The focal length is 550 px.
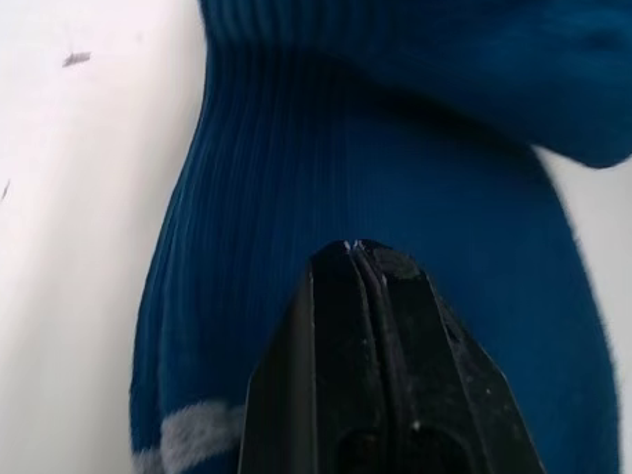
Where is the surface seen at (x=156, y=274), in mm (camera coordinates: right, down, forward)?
(-30, 7, 102)

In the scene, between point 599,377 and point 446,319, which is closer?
point 446,319

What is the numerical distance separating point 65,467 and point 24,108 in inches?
3.64

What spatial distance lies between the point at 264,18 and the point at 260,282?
0.144 feet

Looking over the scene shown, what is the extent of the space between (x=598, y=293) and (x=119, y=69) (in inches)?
5.12

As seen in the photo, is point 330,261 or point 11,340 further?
point 11,340

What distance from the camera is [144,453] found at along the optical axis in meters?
0.083

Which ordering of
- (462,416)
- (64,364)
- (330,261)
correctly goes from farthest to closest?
(64,364) → (330,261) → (462,416)

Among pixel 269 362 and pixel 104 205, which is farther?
pixel 104 205

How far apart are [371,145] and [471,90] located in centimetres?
2.5

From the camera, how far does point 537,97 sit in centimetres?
9.2

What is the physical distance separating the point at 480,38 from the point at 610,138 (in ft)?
0.105

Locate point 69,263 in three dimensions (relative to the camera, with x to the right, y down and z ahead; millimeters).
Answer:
(-52, 5, 115)

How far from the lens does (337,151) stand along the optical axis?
0.109 meters

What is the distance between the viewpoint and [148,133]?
0.134 metres

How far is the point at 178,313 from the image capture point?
0.088 metres

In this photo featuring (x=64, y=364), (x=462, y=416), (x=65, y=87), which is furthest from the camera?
(x=65, y=87)

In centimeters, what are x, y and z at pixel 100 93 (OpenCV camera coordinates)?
(-5.8, -3.8, 14.2)

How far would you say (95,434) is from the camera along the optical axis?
9.5 cm

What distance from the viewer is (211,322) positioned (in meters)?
0.086

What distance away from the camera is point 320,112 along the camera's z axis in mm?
109

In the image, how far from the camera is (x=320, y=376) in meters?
0.062
